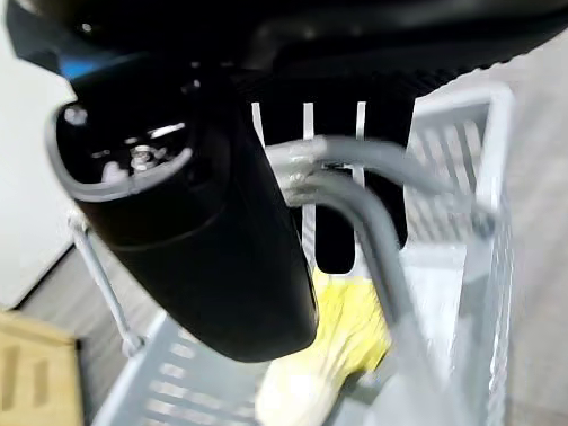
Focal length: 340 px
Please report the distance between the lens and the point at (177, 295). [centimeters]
~7.5 centimeters
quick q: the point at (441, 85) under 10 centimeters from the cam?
yes
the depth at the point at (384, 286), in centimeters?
~11.4 centimeters
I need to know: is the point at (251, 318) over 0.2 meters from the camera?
no
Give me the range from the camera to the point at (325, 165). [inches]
~4.2 inches
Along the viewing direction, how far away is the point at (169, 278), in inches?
~2.7 inches
